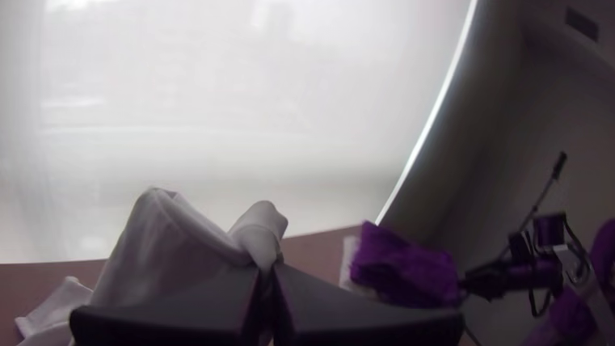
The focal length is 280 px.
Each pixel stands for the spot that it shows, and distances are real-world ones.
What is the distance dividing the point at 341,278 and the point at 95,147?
0.653 meters

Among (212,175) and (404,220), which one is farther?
(404,220)

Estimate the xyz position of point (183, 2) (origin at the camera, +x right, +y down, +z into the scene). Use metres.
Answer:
(-0.224, -0.343, 0.433)

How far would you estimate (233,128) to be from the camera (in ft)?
2.130

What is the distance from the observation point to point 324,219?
1.024 metres

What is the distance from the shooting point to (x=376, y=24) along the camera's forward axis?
724 mm

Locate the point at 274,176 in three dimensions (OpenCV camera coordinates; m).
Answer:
(-0.094, 0.010, 0.790)

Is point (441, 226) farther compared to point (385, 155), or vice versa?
point (441, 226)

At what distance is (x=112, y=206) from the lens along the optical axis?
541 mm

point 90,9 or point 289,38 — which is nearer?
point 90,9

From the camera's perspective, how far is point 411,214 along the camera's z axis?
60.30 inches

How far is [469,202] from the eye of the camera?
1.759 metres

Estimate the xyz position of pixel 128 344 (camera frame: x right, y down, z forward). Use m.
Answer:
(-0.029, 0.028, 0.032)

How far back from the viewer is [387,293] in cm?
61.1

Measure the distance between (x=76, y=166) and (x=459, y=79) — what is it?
1.466 meters

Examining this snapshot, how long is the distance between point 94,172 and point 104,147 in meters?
0.067

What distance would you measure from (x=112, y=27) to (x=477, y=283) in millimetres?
807

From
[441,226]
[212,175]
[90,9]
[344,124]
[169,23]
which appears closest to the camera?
[90,9]

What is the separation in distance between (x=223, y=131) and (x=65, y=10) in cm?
45.8

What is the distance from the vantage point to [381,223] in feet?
4.260

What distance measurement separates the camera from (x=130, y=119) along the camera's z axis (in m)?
0.485

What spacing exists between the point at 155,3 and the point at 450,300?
0.909 meters

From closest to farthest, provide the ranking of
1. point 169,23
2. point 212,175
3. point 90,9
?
point 90,9, point 169,23, point 212,175
